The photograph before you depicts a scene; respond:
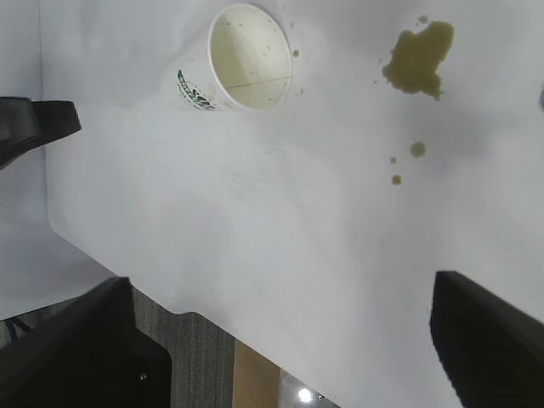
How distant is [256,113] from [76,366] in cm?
34.2

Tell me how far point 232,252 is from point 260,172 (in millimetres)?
93

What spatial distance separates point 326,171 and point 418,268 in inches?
4.17

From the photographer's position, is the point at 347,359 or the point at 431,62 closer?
the point at 431,62

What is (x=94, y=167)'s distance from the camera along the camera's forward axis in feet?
2.001

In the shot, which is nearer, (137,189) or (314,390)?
(314,390)

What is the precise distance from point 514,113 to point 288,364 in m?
0.285

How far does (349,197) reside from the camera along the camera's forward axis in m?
0.355

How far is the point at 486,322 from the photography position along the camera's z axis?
9.4cm

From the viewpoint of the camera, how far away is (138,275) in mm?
560

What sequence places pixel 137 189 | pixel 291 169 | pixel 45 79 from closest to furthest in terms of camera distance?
pixel 291 169
pixel 137 189
pixel 45 79

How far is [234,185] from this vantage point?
17.28 inches

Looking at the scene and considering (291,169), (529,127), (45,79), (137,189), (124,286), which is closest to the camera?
(124,286)

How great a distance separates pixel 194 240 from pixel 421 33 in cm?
31.0

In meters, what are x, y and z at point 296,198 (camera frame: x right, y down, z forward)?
(0.019, 0.004, 0.390)

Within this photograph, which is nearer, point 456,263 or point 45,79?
point 456,263

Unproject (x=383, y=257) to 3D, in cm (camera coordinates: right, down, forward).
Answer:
(8.5, 4.9, 34.0)

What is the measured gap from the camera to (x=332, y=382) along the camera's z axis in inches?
14.98

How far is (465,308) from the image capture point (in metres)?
0.102

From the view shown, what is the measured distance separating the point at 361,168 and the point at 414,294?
0.103 m

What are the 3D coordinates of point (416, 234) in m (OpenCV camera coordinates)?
(0.104, 0.029, 0.322)

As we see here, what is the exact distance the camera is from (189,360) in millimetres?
1788

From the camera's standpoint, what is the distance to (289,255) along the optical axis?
40.0 cm
